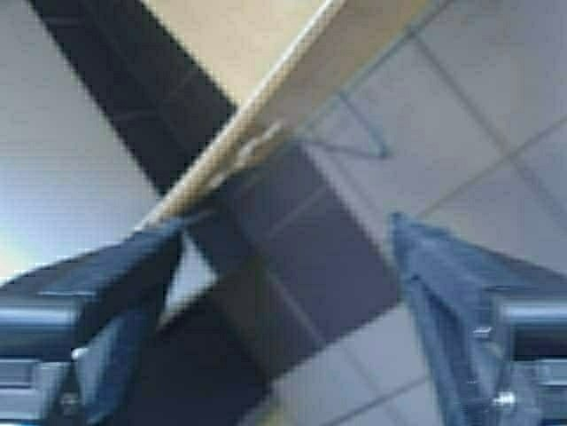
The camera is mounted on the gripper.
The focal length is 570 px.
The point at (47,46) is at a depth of 1.20 metres.
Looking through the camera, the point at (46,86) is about 1.13 metres away.
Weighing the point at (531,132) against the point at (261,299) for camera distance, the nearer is the point at (531,132).
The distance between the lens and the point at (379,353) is 1.26 metres.
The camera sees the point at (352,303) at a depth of 1.26 metres.
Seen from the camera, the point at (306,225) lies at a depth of 1.26 metres.
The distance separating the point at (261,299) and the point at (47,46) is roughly 0.72 metres.
